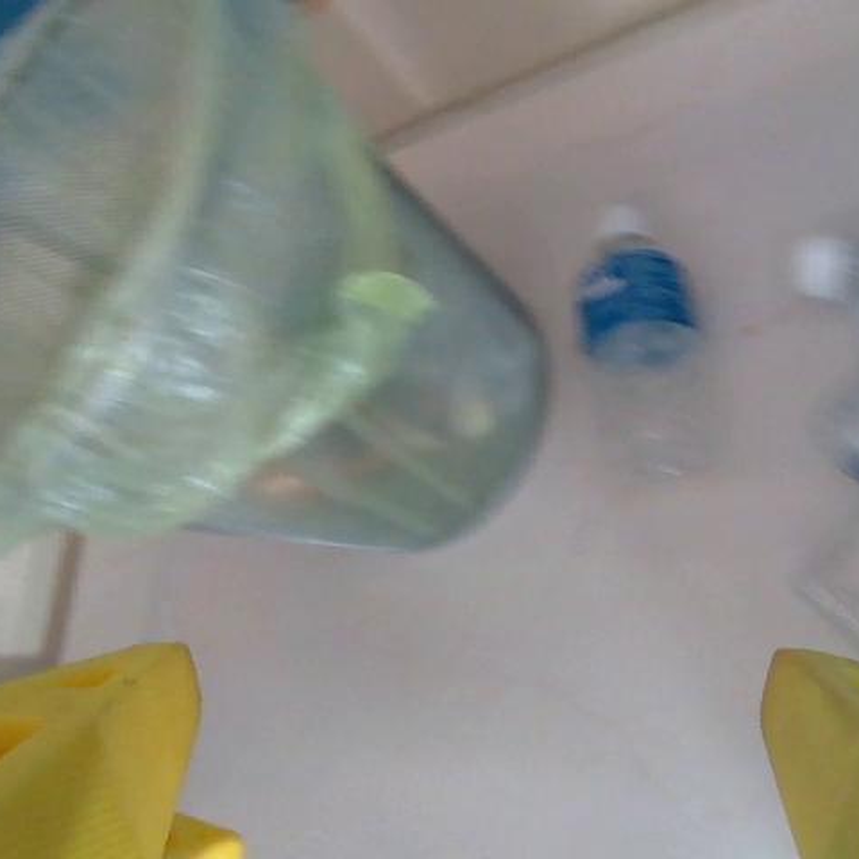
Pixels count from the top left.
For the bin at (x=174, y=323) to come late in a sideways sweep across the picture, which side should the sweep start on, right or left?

right

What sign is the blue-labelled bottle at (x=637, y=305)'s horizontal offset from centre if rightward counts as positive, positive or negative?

positive

